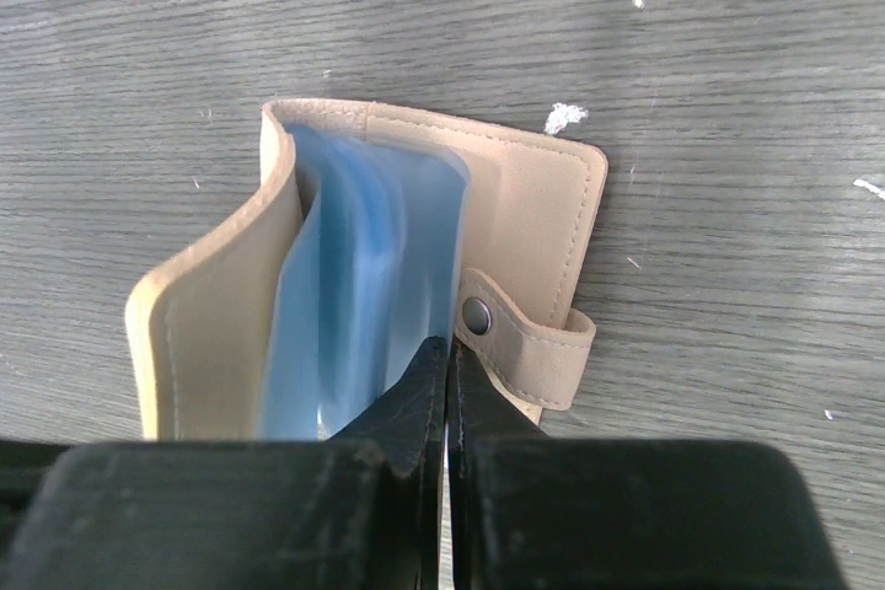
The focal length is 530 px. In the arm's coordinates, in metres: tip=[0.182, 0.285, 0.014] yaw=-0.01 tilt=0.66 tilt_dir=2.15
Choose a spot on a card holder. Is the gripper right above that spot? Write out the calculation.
Card holder: at (200, 306)
Going straight down, the gripper lands at: (456, 349)
Offset right in the image ≈ -0.015 m
Offset up in the image ≈ 0.036 m
Image right, in the arm's axes = (cos(yaw), sin(yaw)) = (cos(-0.01), sin(-0.01)) = (1.000, -0.010)
Image up, in the arm's axes = (-sin(yaw), cos(yaw)) = (0.010, 1.000)
Move = offset right · image right + offset up · image up = -0.015 · (1.000, -0.010) + 0.036 · (0.010, 1.000) = (-0.015, 0.036) m
New position = tip + move = (0.182, 0.285) + (-0.015, 0.036) = (0.167, 0.321) m
Length of the move = √((-0.015)² + 0.036²) = 0.039 m
Lined up (within 0.02 m)? 0.039 ≥ 0.02, so no
